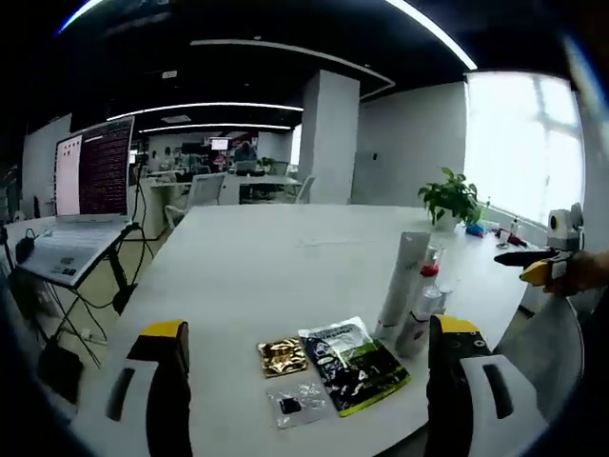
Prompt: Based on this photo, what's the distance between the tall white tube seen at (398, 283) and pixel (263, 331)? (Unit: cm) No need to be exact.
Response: My estimate is 22 centimeters.

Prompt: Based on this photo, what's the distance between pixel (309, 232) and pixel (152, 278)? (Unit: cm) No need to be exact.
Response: My estimate is 56 centimeters.

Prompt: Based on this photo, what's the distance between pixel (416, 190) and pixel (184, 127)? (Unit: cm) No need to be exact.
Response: My estimate is 594 centimeters.

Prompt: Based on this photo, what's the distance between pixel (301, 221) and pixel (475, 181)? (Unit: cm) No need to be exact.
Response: My estimate is 237 centimeters.

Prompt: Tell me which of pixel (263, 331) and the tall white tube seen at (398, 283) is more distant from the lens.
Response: That's pixel (263, 331).

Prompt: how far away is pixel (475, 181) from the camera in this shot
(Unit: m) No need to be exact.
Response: I'd estimate 1.82 meters.

